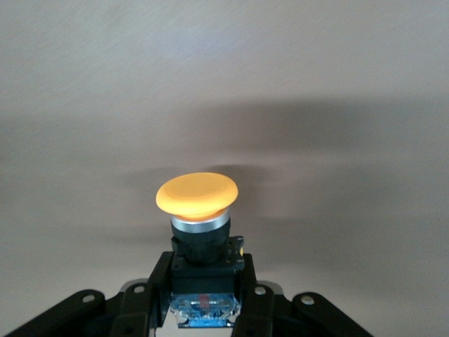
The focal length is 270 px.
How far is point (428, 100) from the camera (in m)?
0.161
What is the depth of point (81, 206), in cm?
19.4
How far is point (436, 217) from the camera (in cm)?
18.6
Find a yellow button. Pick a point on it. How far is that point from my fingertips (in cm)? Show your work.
Where the fingertips would meet: pixel (208, 268), depth ≈ 16.4 cm
Yellow button: pixel (195, 196), depth ≈ 12.2 cm
Forward = object depth − fingertip depth = 12.2 − 16.4 = -4.2 cm
Right of the fingertips ≈ -0.3 cm
Down from the fingertips ≈ -4.7 cm
Distance = √(forward² + right² + down²) = √((-4.2)² + (-0.3)² + (-4.7)²) = 6.3 cm
